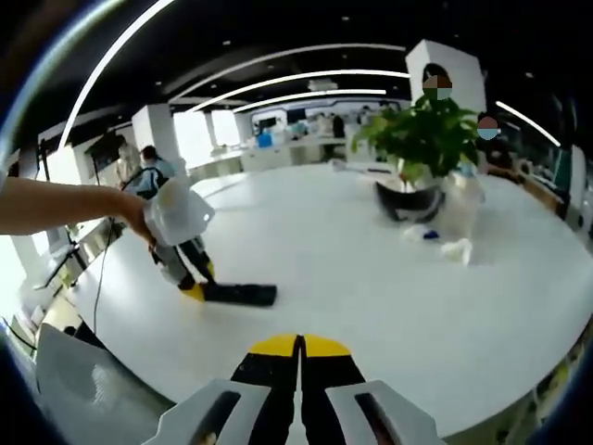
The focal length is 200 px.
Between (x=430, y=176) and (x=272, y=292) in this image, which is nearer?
(x=272, y=292)

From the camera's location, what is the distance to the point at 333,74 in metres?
3.477

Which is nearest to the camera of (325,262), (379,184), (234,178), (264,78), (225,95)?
(325,262)

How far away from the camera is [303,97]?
4.349 meters

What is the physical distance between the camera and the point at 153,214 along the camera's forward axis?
17.8 cm

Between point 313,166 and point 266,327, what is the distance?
0.948 m

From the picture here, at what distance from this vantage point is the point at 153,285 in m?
0.341

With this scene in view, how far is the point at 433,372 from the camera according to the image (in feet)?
0.464

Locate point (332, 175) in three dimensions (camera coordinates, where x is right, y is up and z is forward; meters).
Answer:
(0.148, 0.278, 0.811)

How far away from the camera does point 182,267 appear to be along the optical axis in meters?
0.245

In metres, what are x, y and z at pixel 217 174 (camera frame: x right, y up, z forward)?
(-1.306, 1.054, 2.862)

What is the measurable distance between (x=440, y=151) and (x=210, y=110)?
5.993 metres

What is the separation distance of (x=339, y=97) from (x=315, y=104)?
0.682 m

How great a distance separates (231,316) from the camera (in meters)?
0.262

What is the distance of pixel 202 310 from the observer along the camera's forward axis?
0.909ft

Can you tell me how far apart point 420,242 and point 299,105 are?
18.186 feet

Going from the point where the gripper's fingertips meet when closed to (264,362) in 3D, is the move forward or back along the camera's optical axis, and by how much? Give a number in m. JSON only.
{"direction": "back", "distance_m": 0.061}

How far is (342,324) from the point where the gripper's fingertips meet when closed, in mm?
124

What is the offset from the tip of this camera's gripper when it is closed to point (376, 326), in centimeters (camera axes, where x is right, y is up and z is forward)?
(8.7, -5.4, 8.8)

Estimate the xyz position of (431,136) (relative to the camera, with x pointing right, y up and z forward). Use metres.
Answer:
(0.306, 0.238, 0.328)

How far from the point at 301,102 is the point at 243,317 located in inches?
223.74

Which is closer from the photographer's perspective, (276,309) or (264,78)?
(276,309)

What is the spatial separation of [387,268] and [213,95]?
5.766 meters

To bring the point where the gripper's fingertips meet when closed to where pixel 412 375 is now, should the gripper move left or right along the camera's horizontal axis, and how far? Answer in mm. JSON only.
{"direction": "right", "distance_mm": 113}

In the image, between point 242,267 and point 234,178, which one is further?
point 234,178

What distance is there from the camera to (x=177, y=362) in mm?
192

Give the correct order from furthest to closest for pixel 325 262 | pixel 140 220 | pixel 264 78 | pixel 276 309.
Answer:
1. pixel 264 78
2. pixel 325 262
3. pixel 276 309
4. pixel 140 220
